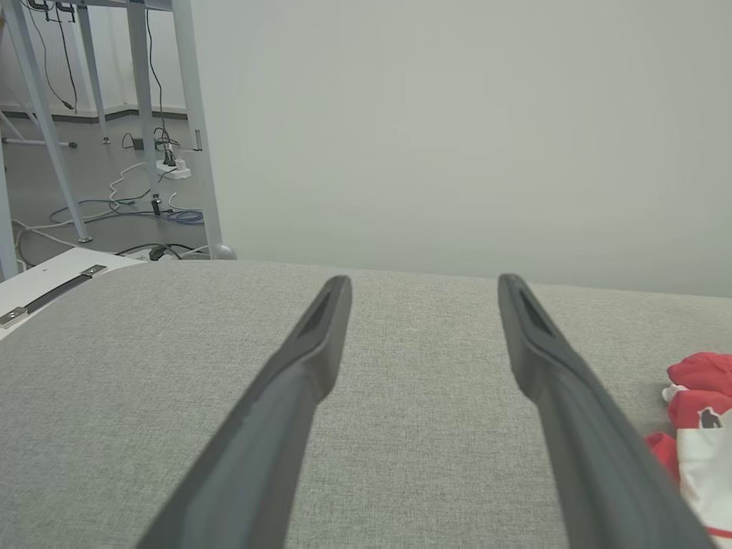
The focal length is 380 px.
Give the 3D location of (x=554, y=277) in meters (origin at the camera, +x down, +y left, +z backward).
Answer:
(0.007, -0.363, -0.682)

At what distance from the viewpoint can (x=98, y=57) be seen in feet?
7.465

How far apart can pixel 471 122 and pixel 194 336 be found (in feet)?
1.573

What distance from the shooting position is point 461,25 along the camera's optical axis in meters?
0.493

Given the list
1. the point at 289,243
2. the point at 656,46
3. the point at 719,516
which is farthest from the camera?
the point at 289,243

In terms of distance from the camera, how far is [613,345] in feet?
1.120

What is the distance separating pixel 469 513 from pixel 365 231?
0.523m

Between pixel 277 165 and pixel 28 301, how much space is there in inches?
19.19

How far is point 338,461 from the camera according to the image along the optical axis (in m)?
0.242

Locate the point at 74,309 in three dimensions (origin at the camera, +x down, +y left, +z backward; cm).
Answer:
(3.4, 28.2, -38.7)

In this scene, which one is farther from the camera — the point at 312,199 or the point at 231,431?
the point at 312,199

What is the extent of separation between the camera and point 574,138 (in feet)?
1.800

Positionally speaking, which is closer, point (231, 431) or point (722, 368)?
point (231, 431)

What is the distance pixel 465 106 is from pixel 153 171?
4.590ft

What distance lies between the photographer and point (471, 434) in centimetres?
25.6

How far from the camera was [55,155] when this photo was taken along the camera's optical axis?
110.6 cm

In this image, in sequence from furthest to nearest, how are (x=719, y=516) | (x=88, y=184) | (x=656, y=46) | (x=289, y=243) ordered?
(x=88, y=184) > (x=289, y=243) > (x=656, y=46) > (x=719, y=516)

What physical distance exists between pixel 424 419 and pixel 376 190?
450mm

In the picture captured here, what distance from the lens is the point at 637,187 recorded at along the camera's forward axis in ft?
1.884

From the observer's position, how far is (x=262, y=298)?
0.396m

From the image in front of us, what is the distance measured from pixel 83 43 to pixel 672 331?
250.3 centimetres

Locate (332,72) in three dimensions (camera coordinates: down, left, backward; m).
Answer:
(-0.302, 0.050, -0.551)

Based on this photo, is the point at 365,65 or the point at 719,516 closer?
the point at 719,516
